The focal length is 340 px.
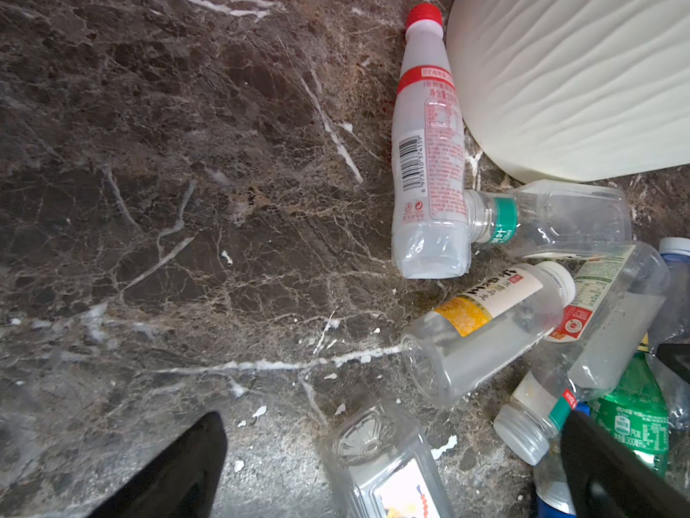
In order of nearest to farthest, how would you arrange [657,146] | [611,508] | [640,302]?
[611,508] < [657,146] < [640,302]

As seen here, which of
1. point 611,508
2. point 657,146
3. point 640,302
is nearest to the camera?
point 611,508

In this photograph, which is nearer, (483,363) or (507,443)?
(483,363)

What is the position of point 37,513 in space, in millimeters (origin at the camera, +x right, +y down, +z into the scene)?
(-153, 120, 206)

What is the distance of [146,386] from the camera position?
0.221m

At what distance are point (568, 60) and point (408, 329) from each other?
0.194 metres

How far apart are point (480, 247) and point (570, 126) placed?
0.380 feet

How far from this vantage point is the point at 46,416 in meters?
0.208

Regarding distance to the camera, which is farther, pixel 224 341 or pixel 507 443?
pixel 507 443

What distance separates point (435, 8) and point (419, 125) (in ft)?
0.358

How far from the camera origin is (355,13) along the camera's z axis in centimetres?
26.9

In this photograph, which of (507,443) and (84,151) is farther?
(507,443)

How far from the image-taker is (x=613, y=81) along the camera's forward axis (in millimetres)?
173

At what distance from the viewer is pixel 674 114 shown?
0.164 metres

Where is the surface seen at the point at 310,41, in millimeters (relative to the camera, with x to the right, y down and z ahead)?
(-25, -156, 257)

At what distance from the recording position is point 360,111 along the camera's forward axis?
267 mm

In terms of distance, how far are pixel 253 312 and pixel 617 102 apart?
0.853ft

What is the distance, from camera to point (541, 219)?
249 mm

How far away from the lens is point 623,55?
0.529 ft

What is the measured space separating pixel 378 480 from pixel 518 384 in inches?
6.92

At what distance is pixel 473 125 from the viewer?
0.286 metres

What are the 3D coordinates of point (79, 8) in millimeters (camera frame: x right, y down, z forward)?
(-154, -139, 216)

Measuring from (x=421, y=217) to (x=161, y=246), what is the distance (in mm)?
160
